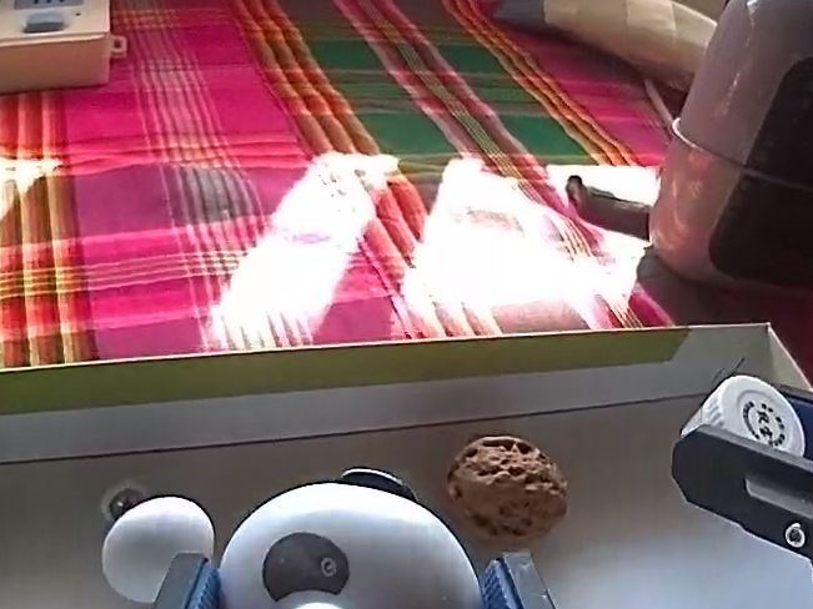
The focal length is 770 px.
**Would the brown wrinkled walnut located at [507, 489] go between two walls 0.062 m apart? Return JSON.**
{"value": true}

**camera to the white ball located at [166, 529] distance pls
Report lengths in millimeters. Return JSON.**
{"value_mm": 155}

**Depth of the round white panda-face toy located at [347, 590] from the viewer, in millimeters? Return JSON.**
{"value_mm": 110}

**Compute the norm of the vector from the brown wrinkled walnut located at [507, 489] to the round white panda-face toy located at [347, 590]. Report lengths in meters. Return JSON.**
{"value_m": 0.077}

